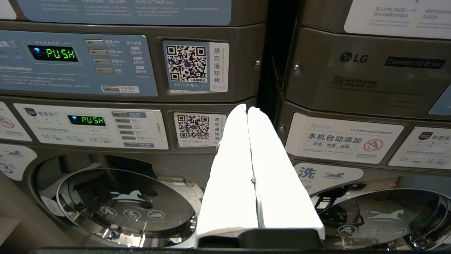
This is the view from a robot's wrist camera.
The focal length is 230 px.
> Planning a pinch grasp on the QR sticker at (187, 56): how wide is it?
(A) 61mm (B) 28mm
A
